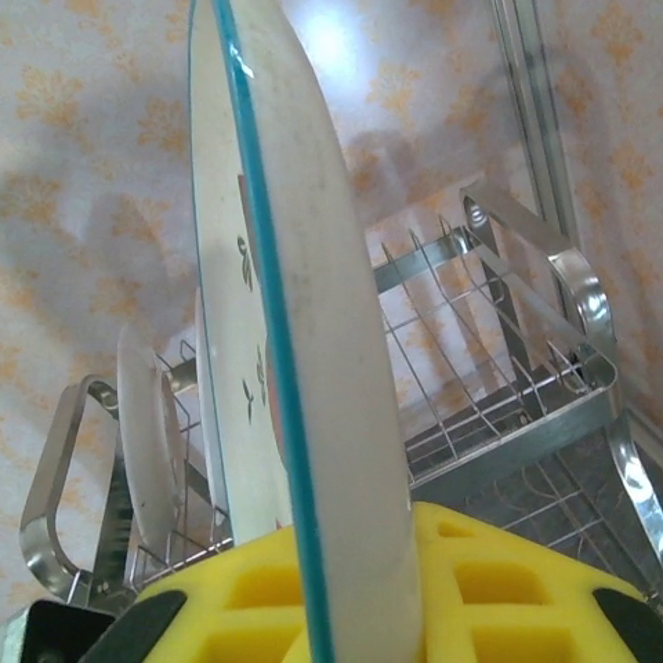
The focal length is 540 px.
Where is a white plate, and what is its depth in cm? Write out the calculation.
Location: (154, 449)
Edge pixels: (136, 332), (166, 541)
Apparent size = √((166 − 136)² + (541 − 332)²) = 211 px
Physical size ≈ 14.4 cm
Distance = focal length × physical size ÷ apparent size = 540 × 14.4 ÷ 211 = 36.9 cm
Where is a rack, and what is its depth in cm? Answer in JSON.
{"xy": [470, 406], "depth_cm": 81.5}
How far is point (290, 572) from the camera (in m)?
0.070
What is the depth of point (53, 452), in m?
0.388
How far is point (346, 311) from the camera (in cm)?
5.4
